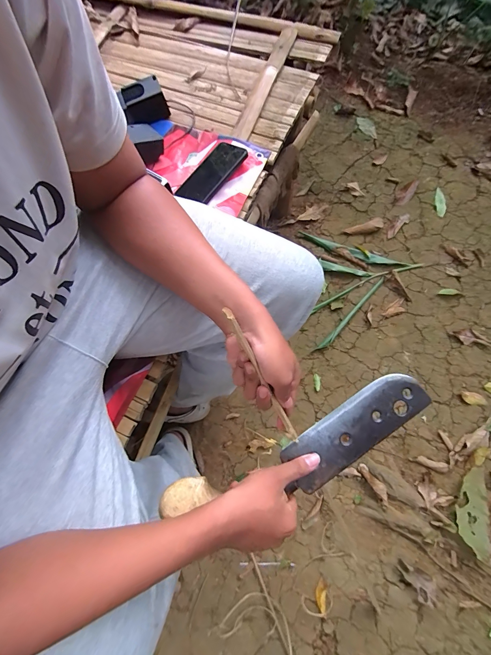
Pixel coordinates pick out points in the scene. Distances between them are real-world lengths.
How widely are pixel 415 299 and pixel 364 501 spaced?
0.63 m

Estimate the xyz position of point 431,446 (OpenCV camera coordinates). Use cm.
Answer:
(53.5, 34.1, 87.7)

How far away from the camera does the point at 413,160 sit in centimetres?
113.1

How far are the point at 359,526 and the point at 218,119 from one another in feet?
3.48

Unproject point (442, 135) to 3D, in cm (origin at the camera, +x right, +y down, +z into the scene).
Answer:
(76.2, -74.2, 117.7)

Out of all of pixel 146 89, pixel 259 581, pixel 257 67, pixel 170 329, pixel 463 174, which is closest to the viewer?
pixel 170 329

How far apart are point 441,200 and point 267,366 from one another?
1.12 m

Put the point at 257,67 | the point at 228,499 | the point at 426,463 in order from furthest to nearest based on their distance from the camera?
the point at 426,463, the point at 257,67, the point at 228,499

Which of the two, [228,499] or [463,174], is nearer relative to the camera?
[228,499]

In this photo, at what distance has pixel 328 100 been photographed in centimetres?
121.7

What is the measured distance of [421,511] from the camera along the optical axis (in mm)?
803

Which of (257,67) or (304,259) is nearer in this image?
(304,259)

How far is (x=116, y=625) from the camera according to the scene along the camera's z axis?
34.7 centimetres

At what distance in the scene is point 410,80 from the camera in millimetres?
1223

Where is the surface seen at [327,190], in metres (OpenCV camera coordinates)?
(0.302, -0.504, 1.123)

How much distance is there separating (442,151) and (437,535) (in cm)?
127.6

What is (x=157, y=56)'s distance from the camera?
2.419 feet

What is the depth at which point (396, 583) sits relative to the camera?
77.3 centimetres

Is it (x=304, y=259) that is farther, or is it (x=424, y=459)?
(x=424, y=459)

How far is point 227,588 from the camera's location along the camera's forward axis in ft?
2.61

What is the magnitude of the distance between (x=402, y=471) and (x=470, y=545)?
207 millimetres

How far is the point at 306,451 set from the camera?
40.2 centimetres

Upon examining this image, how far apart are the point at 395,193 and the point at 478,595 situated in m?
1.20
